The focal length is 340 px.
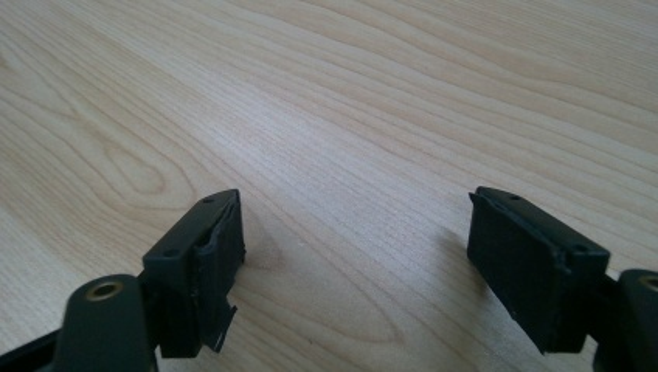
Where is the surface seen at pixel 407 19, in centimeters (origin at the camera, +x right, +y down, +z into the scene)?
(3.9, -8.1, 16.4)

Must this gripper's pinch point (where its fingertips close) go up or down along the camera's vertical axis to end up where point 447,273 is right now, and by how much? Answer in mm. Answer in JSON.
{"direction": "down", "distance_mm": 20}

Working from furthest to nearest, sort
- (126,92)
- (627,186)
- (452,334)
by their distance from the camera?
(126,92) → (627,186) → (452,334)

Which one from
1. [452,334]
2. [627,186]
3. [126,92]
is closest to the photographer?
[452,334]

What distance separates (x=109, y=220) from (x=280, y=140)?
64mm

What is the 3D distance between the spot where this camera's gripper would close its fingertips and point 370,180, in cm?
1.2

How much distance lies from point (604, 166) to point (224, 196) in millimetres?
133

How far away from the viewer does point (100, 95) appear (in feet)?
0.459

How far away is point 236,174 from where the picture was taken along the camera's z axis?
0.396 ft

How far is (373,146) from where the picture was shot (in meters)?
0.127

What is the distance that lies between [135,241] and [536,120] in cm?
15.3

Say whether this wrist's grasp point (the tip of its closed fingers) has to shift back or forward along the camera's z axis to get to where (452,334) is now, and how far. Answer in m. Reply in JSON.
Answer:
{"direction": "back", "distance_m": 0.017}

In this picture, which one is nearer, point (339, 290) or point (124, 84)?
point (339, 290)

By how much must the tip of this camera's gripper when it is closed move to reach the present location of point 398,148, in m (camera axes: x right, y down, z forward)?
(0.017, -0.021, 0.014)

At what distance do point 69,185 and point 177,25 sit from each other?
9.1cm

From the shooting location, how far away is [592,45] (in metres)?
0.154

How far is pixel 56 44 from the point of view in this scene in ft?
0.510

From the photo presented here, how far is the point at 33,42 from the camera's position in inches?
6.16

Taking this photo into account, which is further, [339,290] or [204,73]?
[204,73]

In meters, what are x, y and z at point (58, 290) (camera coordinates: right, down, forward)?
(-0.081, 0.032, 0.100)

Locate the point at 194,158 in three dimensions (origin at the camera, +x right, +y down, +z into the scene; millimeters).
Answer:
(-49, -10, 124)

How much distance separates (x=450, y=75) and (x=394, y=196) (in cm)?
6.6

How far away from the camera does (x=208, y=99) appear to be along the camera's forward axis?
0.453 feet

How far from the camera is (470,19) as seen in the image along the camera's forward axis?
0.538ft

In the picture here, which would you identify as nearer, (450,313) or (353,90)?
(450,313)

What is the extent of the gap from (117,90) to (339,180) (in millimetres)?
103

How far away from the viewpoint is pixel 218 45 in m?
0.155
